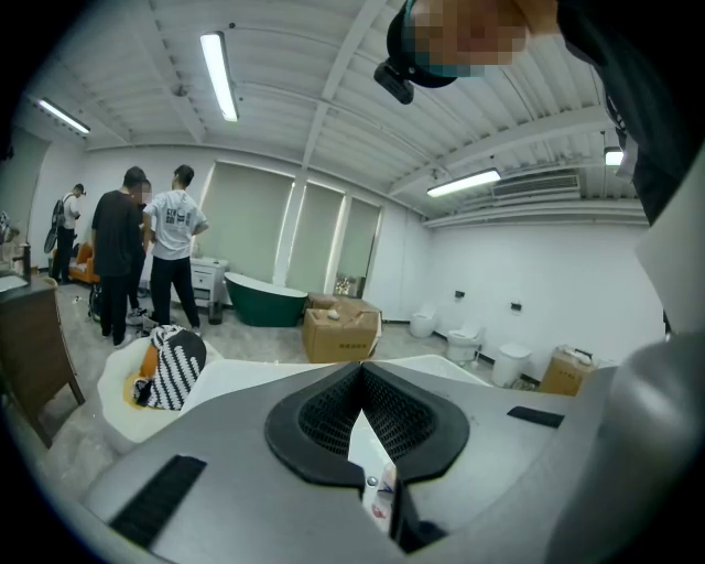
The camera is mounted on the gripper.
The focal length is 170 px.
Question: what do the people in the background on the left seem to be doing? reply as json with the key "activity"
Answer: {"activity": "standing around together"}

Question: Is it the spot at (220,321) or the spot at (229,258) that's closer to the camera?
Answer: Closer: the spot at (220,321)

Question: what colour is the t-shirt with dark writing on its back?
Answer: white

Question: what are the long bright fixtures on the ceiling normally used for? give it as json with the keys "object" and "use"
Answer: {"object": "ceiling lights", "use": "lighting up the room"}

